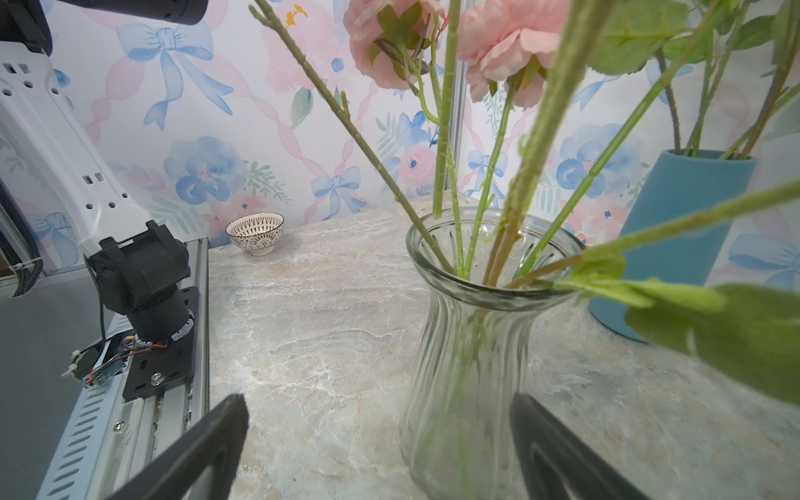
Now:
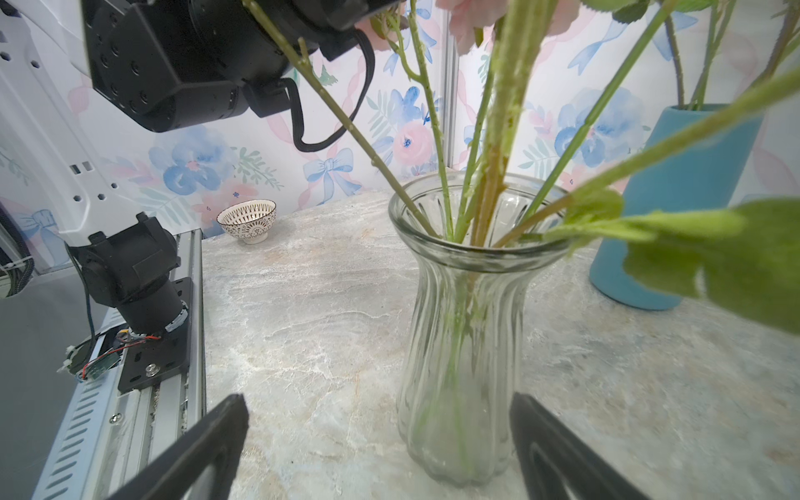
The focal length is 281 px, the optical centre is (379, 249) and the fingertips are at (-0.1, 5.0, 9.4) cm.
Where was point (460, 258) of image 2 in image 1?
[474, 296]
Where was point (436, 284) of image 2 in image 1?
[447, 315]
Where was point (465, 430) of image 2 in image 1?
[468, 456]
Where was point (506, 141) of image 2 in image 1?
[525, 206]
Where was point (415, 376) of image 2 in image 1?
[420, 401]
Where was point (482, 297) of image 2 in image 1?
[491, 330]
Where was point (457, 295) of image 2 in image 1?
[467, 327]
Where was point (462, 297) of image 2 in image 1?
[472, 328]
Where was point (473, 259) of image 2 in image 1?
[486, 297]
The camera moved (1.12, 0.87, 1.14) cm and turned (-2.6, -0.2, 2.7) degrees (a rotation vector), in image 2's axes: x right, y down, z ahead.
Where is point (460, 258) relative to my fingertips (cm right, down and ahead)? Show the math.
In image 1: (474, 296)
Lens distortion: small, but non-square pixels can throw off triangulation
Depth by eye ≈ 11.9 cm
Right of the camera = (x − centre x) × depth ÷ focal length = (460 − 379) × 11.9 ÷ 281 = 3.4 cm
Down from the camera = (y − centre y) × depth ÷ focal length = (258 − 249) × 11.9 ÷ 281 = 0.4 cm
Offset = (right, down, depth) − fingertips = (3.4, 0.4, 11.9) − (-0.1, 5.0, 9.4) = (3.5, -4.6, 2.5) cm
Would closing now pinch that exact spot? no
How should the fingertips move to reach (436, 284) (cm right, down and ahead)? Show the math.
In image 1: (447, 315)
Lens distortion: small
Without the rotation = (447, 315) rotated by (2.6, 0.2, -2.7) degrees = (450, 298)
Parallax in x = 450 − 436 = 14 px
Pixels from centre = 450 − 379 = 71 px
Depth = (focal length × move right − pixels from centre × move ahead) ÷ parallax = (281 × 1.12 − 71 × 1.14) ÷ 14 = (314.72 − 80.94) ÷ 14 = 233.78 ÷ 14 = 16.7 cm
Right of the camera = (x − centre x) × depth ÷ focal length = (436 − 379) × 16.7 ÷ 281 = 3.4 cm
Down from the camera = (y − centre y) × depth ÷ focal length = (284 − 249) × 16.7 ÷ 281 = 2.1 cm
Offset = (right, down, depth) − fingertips = (3.4, 2.1, 16.7) − (-0.1, 5.0, 9.4) = (3.5, -2.9, 7.3) cm
Would closing now pinch that exact spot? no
